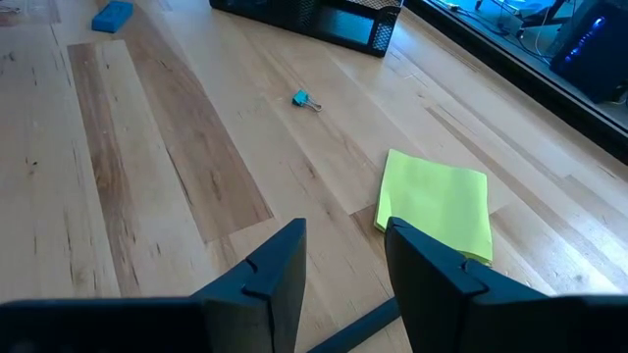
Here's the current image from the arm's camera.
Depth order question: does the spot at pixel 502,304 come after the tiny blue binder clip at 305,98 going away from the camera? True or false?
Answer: False
